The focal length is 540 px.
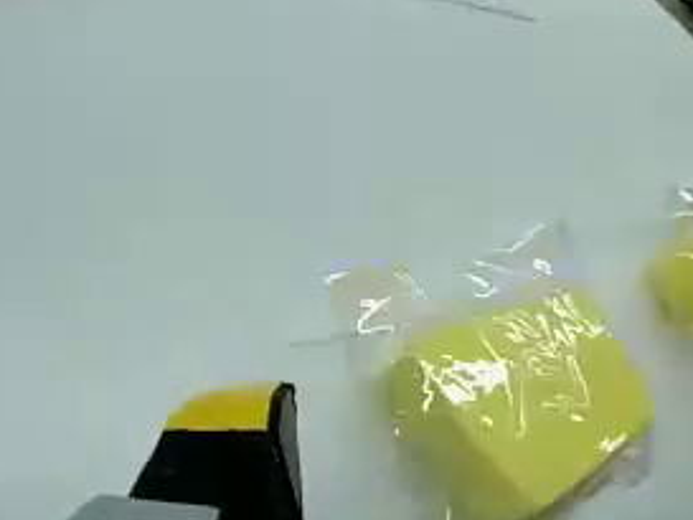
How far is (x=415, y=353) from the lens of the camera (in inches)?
7.04

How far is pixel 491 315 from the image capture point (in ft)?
0.637

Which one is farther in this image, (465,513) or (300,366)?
(300,366)

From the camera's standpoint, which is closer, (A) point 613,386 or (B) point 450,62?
(A) point 613,386

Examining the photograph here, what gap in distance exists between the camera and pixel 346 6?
356 millimetres

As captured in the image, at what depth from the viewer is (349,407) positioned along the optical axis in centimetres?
20.1

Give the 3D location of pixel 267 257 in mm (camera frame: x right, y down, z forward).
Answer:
(-33, 0, 226)

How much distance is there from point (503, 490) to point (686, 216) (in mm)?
309

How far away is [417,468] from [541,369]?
61 mm

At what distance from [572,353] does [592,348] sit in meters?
0.011

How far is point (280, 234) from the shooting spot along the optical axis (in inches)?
9.26

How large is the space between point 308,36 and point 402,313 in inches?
7.48

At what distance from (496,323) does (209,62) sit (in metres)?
0.202

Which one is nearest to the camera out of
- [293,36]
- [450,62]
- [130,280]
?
[130,280]

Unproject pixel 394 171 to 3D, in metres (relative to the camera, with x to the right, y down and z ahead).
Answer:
(0.025, -0.047, 0.281)

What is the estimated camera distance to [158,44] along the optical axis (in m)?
0.270

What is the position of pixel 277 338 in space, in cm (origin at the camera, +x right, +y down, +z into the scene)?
(-2.8, 3.1, 20.8)

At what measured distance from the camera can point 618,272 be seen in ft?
0.955

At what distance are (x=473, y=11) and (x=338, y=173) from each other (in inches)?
10.22

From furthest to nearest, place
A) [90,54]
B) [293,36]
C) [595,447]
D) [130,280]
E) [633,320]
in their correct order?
[293,36], [633,320], [90,54], [130,280], [595,447]

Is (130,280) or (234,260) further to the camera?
(234,260)

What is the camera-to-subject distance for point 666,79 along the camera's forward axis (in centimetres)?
51.6

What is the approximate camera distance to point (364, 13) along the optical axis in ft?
1.181
